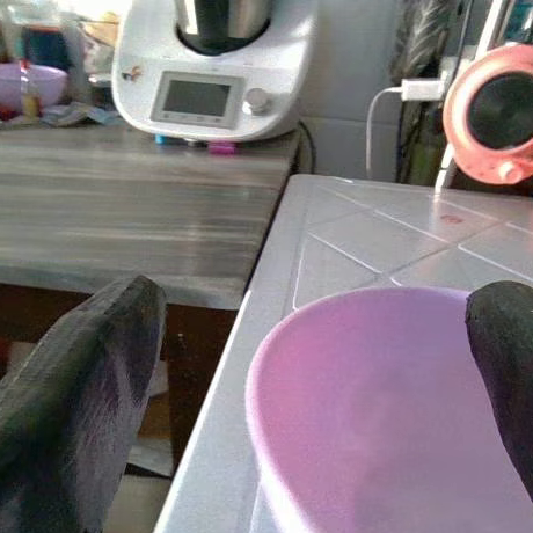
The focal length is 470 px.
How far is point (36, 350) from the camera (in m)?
0.069
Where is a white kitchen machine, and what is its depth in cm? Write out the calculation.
Location: (209, 70)
Edge pixels: (112, 71), (306, 71)
Span in the image = 306 - 112 = 194 px
Actual span ≈ 28.5 cm
Depth = focal length * actual span / span in the image = 470 * 28.5 / 194 = 69.0 cm
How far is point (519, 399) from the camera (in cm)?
7.9
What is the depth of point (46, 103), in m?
0.793
